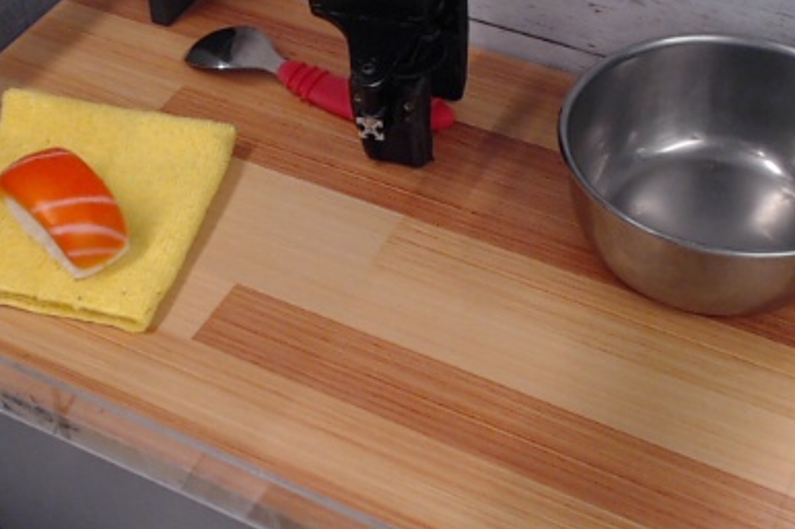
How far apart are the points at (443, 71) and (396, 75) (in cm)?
6.8
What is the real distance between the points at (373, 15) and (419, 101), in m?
0.037
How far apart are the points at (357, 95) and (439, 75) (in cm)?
7.0
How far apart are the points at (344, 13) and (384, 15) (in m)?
0.016
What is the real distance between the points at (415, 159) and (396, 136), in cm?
1.3
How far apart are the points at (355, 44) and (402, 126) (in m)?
0.038
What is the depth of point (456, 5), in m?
0.504
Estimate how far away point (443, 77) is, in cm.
53.4
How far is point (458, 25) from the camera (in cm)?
51.1
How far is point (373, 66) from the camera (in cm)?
45.4
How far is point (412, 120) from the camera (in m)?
0.476
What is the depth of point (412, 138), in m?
0.485
